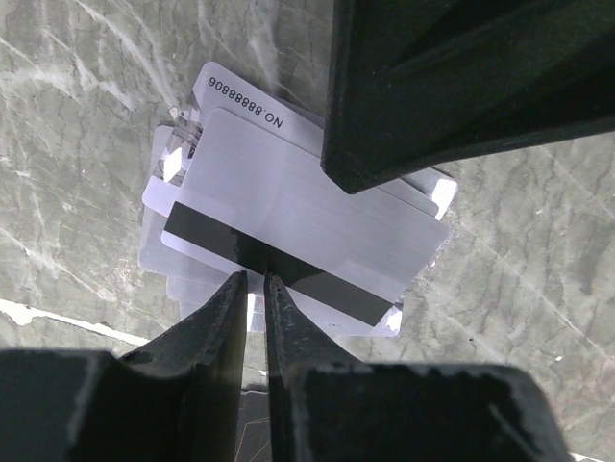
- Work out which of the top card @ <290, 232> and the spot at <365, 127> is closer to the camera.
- The spot at <365, 127>.
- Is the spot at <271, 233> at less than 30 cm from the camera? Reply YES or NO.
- YES.
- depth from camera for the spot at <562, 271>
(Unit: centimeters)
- 15.8 cm.
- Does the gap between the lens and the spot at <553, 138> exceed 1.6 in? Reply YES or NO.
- YES.
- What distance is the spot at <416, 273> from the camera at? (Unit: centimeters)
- 15.3 cm.
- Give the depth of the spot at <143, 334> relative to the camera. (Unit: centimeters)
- 16.2 cm.
